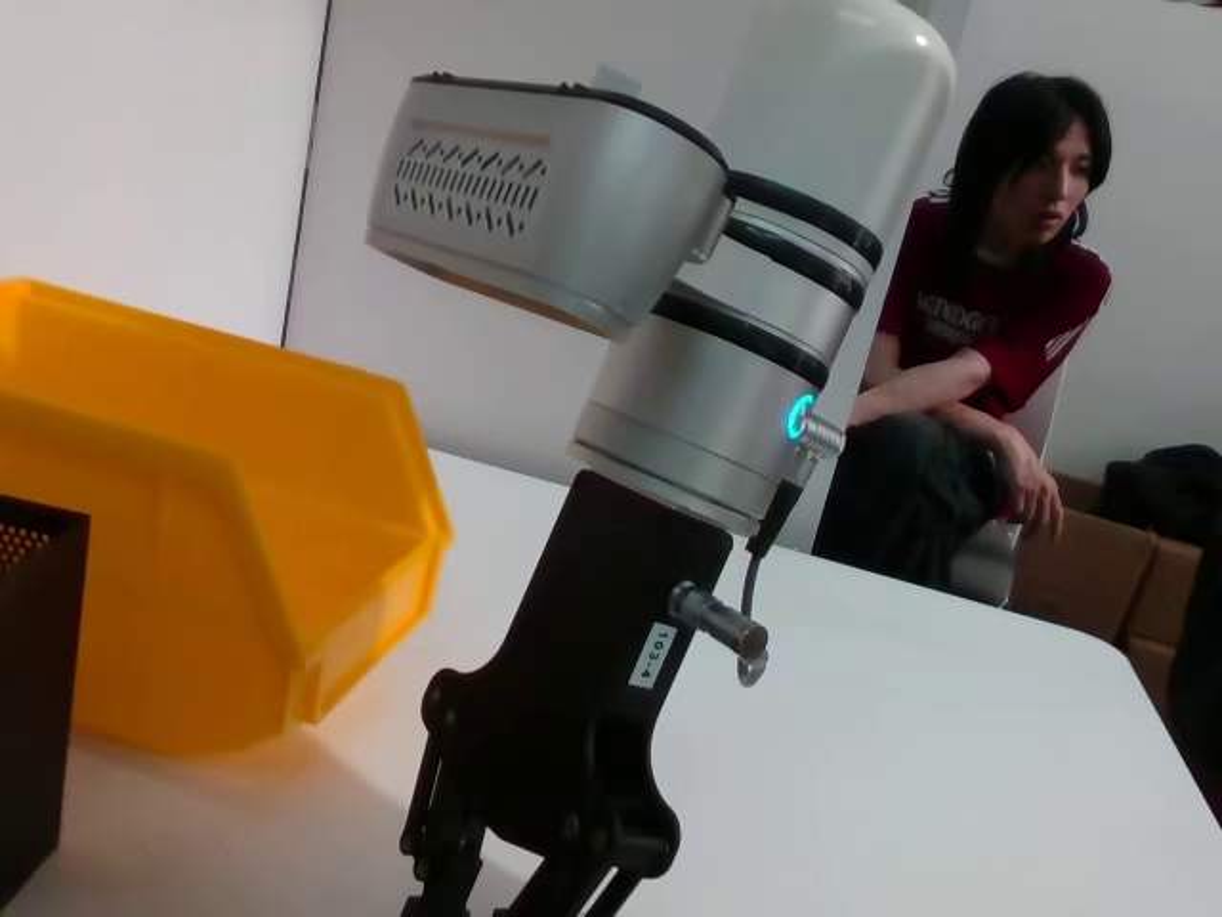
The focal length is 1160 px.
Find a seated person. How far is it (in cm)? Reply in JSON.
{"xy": [974, 323], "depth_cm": 175.6}
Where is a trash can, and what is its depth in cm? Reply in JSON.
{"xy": [212, 516], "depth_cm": 36.7}
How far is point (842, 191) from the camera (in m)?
0.277
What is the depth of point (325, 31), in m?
0.786
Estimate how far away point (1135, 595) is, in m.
2.552
